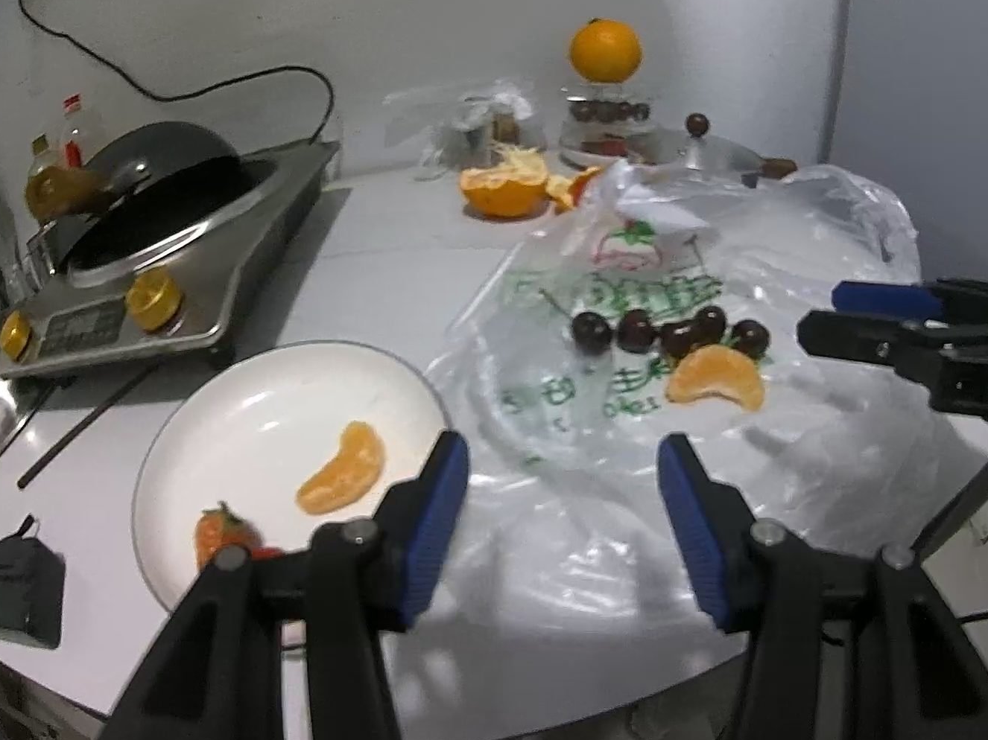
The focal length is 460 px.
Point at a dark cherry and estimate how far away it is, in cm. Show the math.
Pixel: (589, 328)
Opposite edges: (583, 311), (600, 354)
Apparent span = sqrt((600 - 583)**2 + (354 - 311)**2) = 46 px
Actual span ~ 2.9 cm
Distance from the camera = focal length * actual span / apparent span = 460 * 2.9 / 46 = 29.0 cm
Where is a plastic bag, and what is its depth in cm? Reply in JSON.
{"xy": [564, 537], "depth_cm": 19.1}
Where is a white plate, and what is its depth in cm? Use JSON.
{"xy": [258, 429], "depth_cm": 22.2}
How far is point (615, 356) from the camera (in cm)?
29.7
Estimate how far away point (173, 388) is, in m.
0.255
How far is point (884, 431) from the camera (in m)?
0.234
